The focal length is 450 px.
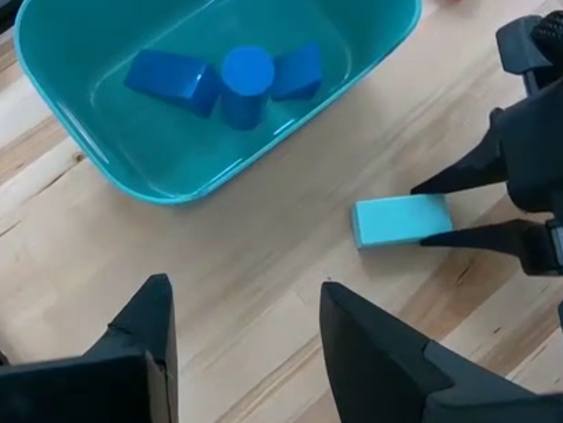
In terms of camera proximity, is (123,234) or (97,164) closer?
(97,164)

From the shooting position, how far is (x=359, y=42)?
31.8 centimetres

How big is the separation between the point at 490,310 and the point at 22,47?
0.33 metres

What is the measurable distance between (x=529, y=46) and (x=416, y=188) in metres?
0.10

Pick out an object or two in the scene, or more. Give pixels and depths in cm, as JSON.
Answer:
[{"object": "teal bin", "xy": [76, 70], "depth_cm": 28.3}]

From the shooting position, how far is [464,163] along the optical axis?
0.29 metres

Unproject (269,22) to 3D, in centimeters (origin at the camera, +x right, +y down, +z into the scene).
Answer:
(-1.0, -13.8, 33.0)

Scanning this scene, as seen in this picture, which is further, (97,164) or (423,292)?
(423,292)

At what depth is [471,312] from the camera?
0.31 meters

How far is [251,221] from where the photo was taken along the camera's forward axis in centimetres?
30.4

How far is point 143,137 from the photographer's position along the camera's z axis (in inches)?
11.94

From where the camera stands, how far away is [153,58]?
1.000 ft

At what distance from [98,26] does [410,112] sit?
0.727 ft

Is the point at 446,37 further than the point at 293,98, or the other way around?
the point at 446,37

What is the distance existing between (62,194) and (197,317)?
125mm

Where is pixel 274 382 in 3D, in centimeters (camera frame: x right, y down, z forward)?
(-0.5, 11.1, 28.5)

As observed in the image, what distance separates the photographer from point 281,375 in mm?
287

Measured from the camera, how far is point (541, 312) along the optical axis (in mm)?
313
